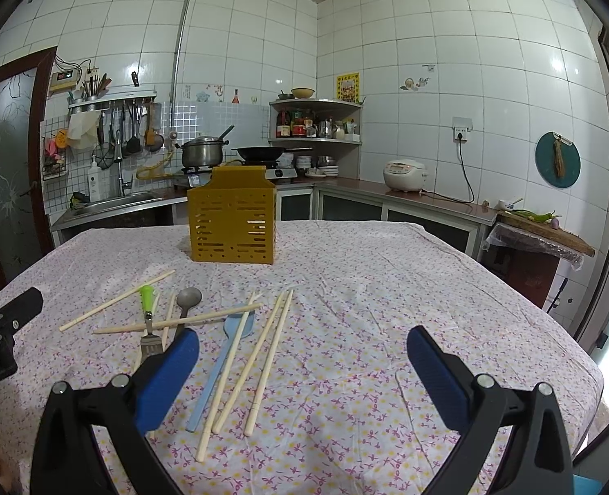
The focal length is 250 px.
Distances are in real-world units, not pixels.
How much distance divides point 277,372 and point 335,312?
0.399 feet

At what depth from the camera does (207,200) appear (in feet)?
1.312

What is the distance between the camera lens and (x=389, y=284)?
378 millimetres

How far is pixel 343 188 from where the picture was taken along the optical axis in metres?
1.483

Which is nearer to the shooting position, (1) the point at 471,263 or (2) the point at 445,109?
(1) the point at 471,263

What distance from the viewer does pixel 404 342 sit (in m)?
0.254

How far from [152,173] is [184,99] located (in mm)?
559

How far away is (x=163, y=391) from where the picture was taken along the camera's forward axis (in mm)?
67

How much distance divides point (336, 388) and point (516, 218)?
1.333 metres

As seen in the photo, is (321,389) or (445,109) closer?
(321,389)

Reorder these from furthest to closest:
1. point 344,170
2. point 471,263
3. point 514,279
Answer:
point 344,170 → point 514,279 → point 471,263

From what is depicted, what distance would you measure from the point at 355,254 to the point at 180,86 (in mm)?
1679

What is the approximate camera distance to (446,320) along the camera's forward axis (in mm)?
291

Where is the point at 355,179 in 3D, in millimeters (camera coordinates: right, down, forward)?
(411, -549, 1960)

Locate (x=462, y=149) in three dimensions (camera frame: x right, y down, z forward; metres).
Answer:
(1.054, -0.657, 1.345)

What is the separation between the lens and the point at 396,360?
8.99 inches

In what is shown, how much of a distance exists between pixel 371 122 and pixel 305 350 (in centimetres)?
199.3

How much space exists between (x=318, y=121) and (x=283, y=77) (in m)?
0.527

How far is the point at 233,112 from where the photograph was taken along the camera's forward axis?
1.666 meters

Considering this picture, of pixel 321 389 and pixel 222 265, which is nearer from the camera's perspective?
pixel 321 389

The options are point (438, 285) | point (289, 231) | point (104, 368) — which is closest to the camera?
point (104, 368)

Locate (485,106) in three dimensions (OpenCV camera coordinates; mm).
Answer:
(1176, -929, 1124)

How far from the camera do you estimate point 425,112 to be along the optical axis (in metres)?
1.459
